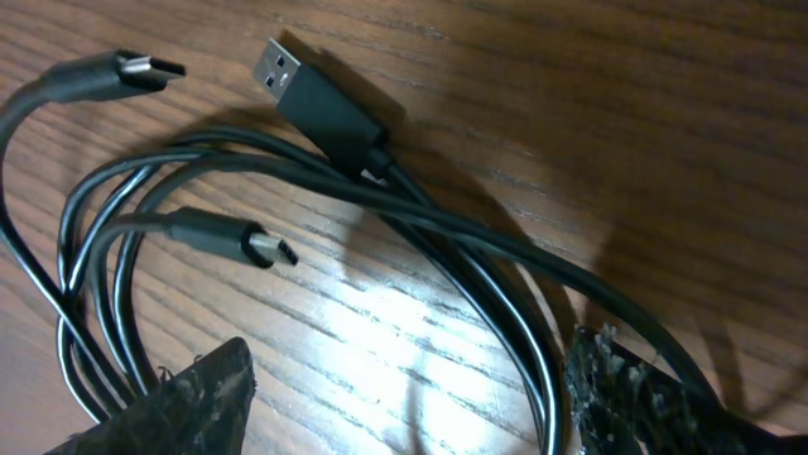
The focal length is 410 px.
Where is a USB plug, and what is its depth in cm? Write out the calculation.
Pixel: (316, 105)
Edges: (304, 134), (342, 91)
Apparent span = sqrt((342 - 304)^2 + (134 - 91)^2) = 57 px
Physical span ≈ 1.5 cm
Depth = focal length * physical span / apparent span = 410 * 1.5 / 57 = 10.8 cm
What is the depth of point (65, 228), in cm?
14.8
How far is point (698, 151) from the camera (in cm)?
8.7
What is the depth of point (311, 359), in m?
0.136
